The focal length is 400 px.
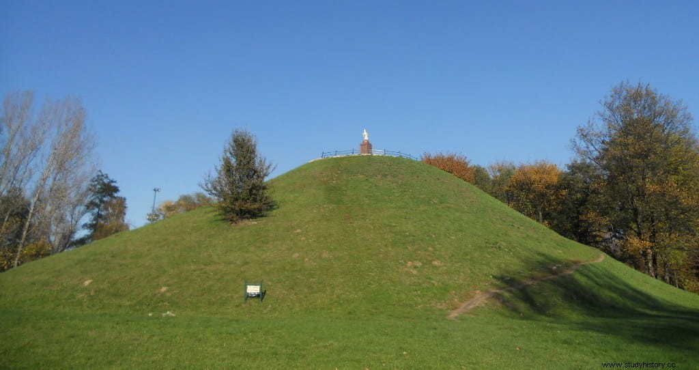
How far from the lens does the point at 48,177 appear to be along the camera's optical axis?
52.4 meters

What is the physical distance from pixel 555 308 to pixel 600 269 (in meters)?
11.6

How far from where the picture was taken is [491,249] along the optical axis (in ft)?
111

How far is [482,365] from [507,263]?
19.9m

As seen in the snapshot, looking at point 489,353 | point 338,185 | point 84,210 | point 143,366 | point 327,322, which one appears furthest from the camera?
point 84,210

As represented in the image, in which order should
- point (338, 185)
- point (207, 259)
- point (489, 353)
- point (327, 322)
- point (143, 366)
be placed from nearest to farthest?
1. point (143, 366)
2. point (489, 353)
3. point (327, 322)
4. point (207, 259)
5. point (338, 185)

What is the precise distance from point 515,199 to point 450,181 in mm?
30944

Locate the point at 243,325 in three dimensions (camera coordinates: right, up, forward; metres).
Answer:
(-4.96, -6.58, 18.72)

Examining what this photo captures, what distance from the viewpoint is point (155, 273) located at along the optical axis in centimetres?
2852

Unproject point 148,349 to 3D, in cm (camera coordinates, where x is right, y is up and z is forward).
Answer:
(-723, -593, 1442)

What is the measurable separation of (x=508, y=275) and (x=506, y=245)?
5.82m

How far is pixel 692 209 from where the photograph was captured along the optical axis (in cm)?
4088

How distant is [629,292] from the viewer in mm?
30516

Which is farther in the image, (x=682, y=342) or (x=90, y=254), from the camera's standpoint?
(x=90, y=254)

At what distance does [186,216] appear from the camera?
43062mm

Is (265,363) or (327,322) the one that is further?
(327,322)

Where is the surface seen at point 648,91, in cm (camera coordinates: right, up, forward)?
(3275, 1022, 4397)

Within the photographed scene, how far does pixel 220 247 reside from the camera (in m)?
32.4

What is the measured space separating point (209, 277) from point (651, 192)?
44.2m

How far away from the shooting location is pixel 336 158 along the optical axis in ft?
184

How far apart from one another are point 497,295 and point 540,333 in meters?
7.81

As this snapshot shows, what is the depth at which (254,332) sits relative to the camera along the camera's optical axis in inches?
682
